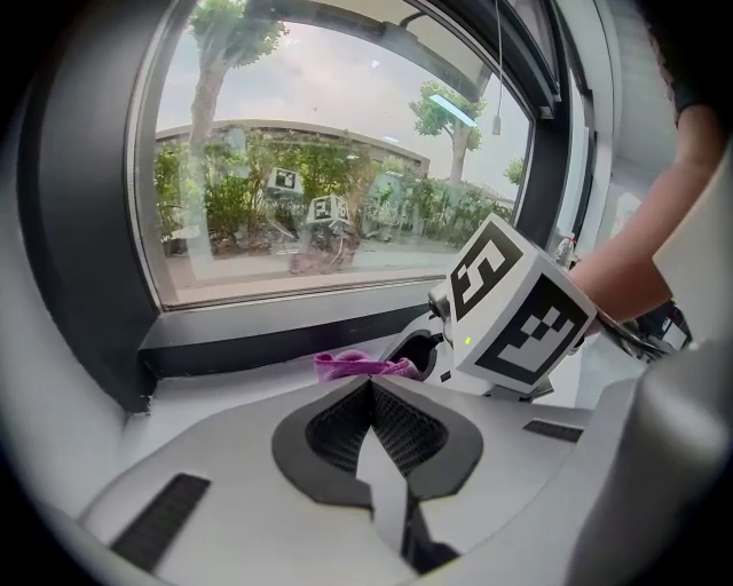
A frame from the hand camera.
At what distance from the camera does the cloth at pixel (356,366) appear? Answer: approximately 142 millimetres
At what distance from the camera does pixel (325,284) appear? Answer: approximately 271 millimetres
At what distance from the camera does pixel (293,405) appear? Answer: approximately 62 millimetres
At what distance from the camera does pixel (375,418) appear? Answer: approximately 94 millimetres
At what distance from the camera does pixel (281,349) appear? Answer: approximately 187 millimetres
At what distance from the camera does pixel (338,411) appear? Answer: approximately 67 millimetres
